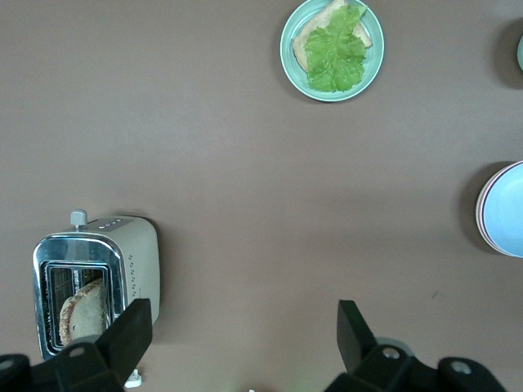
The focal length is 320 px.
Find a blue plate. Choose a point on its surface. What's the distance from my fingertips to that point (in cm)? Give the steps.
Where the fingertips would meet: pixel (244, 319), depth ≈ 16.4 cm
Blue plate: pixel (508, 211), depth ≈ 64.7 cm
Forward = object depth - fingertip depth = 64.7 - 16.4 = 48.3 cm
Right of the fingertips ≈ 51.5 cm
Down from the fingertips ≈ -3.8 cm
Total distance = sqrt(forward^2 + right^2 + down^2) = sqrt(48.3^2 + 51.5^2 + (-3.8)^2) = 70.7 cm
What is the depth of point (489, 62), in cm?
62.6
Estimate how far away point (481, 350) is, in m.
0.707
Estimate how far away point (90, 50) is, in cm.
63.9
